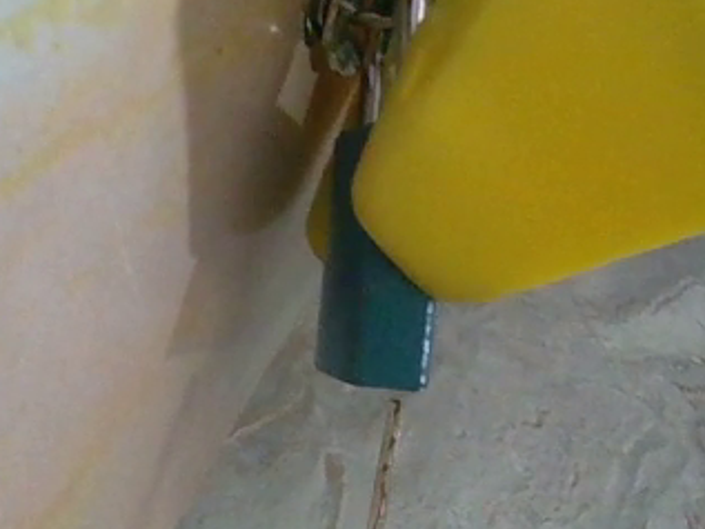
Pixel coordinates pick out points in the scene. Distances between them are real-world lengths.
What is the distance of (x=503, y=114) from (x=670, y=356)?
11.82 inches

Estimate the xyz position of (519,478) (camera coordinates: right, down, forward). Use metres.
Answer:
(0.049, 0.063, 0.253)

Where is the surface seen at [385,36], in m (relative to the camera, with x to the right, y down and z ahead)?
(0.003, -0.023, 0.089)

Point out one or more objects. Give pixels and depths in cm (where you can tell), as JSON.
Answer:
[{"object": "padlock", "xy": [372, 303], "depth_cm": 8.2}, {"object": "key", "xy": [376, 494]}]

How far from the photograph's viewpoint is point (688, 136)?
0.228ft

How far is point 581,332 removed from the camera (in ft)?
1.051

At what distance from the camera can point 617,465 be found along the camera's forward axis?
282mm

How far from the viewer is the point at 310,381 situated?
232 millimetres

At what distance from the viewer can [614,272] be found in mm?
362

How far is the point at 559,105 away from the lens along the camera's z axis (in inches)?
2.77

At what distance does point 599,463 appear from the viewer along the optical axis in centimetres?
27.9

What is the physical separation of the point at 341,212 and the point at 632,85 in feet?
0.095

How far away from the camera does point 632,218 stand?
73 mm

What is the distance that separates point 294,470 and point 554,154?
15.4 centimetres
